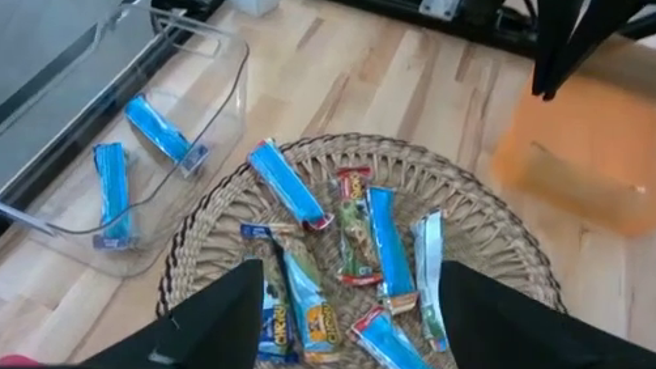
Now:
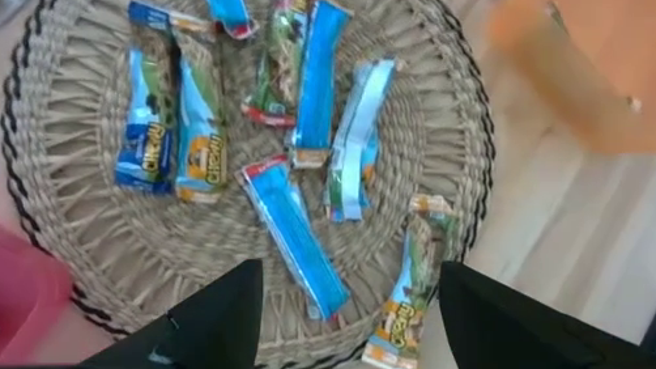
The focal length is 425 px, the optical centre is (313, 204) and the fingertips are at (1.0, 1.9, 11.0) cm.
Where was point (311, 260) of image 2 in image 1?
out of view
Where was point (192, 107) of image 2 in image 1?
[302, 286]
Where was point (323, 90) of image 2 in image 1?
[395, 249]
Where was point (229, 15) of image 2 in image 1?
[310, 214]
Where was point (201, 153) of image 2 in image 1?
[319, 319]
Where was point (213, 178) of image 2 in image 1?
[332, 338]
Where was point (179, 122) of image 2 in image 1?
[292, 302]
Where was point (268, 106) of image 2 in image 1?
[358, 271]
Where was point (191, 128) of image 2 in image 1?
[303, 304]
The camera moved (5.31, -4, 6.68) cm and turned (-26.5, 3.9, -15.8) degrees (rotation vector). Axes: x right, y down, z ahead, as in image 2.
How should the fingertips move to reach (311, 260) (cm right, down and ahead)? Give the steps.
Same point in image 1: out of view, so can't triangulate
Depth ~ 29.9 cm
Right of the camera = (x - centre x) * depth / focal length = (311 - 313) * 29.9 / 425 = -0.1 cm
Down from the camera = (y - centre y) * depth / focal length = (260 - 204) * 29.9 / 425 = 3.9 cm
From the fingertips = (right, down, depth) - fingertips = (-0.1, 3.9, 29.9) - (1.0, 1.9, 11.0) = (-1.1, 2.0, 18.9) cm
Between the fingers? no
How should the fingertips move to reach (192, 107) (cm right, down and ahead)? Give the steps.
Same point in image 1: (302, 286)
Lens distortion: small
Corrected for the turn = (302, 286) rotated by (26.5, -3.9, 15.8) degrees = (278, 77)
Parallax in x = 278 - 192 = 86 px
Pixels from centre = 278 - 313 = -35 px
Depth = (focal length * move right - pixels from centre * move ahead) / parallax = (425 * 5.31 - (-35) * 6.68) / 86 = (2256.75 - (-233.8)) / 86 = 2490.55 / 86 = 29.0 cm
Right of the camera = (x - centre x) * depth / focal length = (192 - 313) * 29.0 / 425 = -8.3 cm
Down from the camera = (y - centre y) * depth / focal length = (107 - 204) * 29.0 / 425 = -6.6 cm
From the fingertips = (right, down, depth) - fingertips = (-8.3, -6.6, 29.0) - (1.0, 1.9, 11.0) = (-9.3, -8.5, 18.0) cm
Between the fingers? no
